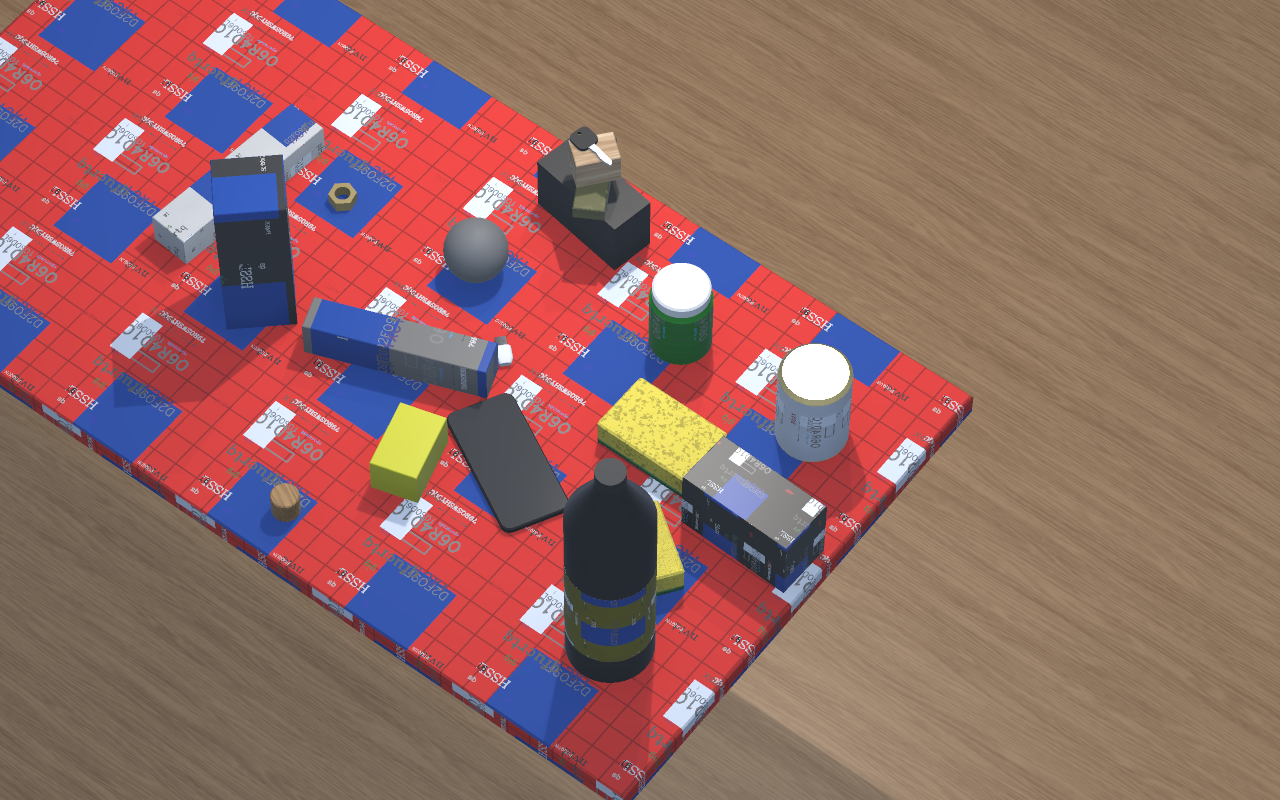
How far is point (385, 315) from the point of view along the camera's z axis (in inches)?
185.78

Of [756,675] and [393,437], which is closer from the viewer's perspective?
[393,437]

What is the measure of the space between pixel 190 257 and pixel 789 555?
2.363 ft

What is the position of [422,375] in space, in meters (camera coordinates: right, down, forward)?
(-0.218, -0.025, 4.720)

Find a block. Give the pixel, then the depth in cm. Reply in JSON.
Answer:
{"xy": [596, 235], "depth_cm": 479.0}

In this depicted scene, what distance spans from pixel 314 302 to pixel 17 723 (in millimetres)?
775

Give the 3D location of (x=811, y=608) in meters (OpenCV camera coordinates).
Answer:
(0.194, 0.236, 5.323)

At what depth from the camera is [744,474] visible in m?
4.576

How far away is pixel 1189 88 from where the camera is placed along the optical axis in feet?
18.804

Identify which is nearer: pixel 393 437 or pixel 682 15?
pixel 393 437

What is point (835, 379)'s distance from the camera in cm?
460.4

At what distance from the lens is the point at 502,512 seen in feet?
15.214

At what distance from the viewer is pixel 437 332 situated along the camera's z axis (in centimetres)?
470.8

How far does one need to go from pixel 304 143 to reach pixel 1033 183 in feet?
3.768

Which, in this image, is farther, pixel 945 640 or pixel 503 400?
pixel 945 640

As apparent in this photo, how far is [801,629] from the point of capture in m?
5.308

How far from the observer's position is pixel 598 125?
5.695 m

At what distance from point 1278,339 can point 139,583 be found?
1.361m
